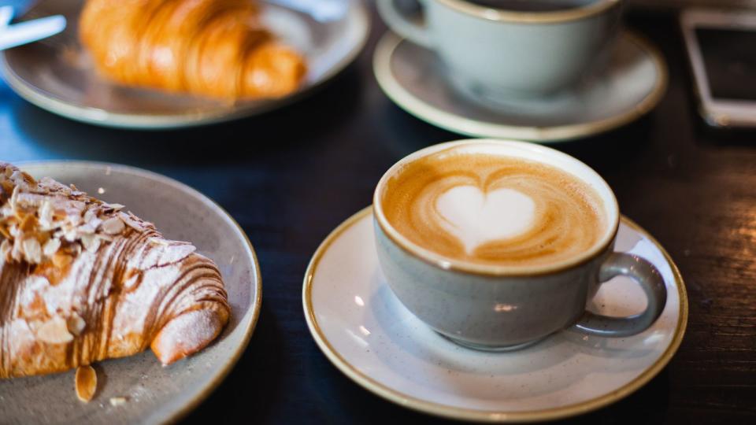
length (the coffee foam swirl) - 9.3cm
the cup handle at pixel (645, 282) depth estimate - 43.3cm
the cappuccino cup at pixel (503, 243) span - 12.0cm
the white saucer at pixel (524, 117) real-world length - 15.8cm
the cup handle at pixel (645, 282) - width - 3.3cm
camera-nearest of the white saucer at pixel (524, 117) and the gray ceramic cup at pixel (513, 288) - The gray ceramic cup
